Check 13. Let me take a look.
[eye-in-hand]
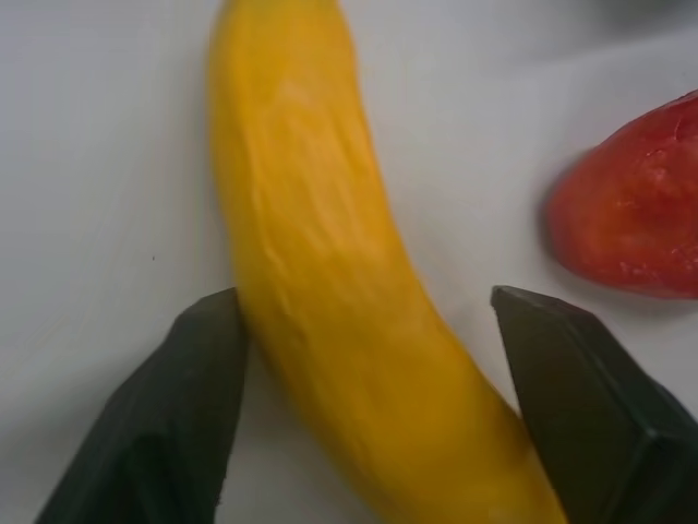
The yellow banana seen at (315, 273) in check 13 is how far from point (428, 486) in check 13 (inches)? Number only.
1.7

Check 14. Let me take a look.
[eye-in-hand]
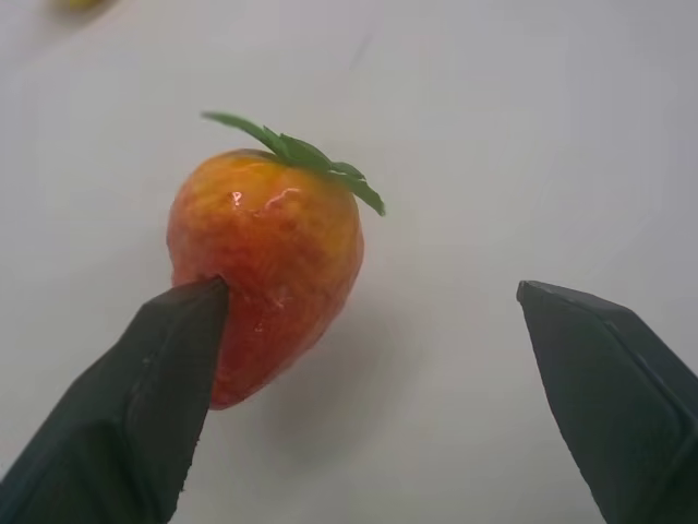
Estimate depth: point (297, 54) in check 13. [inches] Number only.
3.2

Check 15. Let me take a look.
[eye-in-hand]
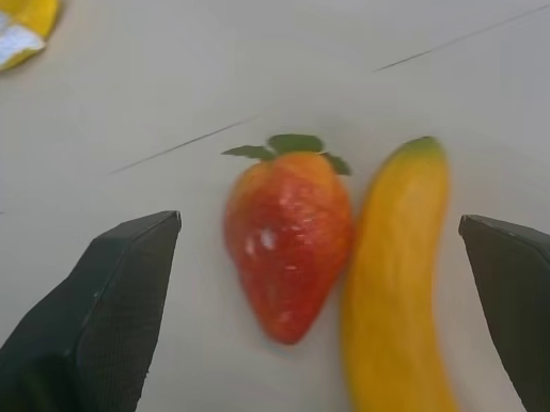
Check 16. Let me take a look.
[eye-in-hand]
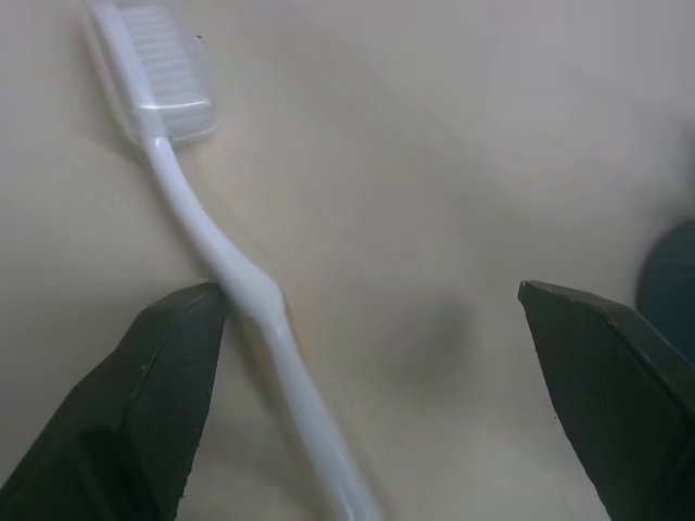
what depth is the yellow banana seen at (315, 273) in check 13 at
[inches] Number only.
2.9

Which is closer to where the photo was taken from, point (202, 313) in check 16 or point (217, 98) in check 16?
point (202, 313) in check 16

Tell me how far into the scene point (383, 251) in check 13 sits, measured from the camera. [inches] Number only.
3.1

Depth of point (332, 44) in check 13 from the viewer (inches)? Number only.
3.3

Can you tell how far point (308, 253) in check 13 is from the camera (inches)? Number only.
2.9

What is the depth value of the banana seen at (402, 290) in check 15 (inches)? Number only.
6.2

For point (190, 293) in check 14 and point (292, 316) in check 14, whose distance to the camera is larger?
point (292, 316) in check 14

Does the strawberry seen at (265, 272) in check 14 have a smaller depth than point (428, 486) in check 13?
No.

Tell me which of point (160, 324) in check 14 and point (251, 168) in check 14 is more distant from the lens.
point (251, 168) in check 14

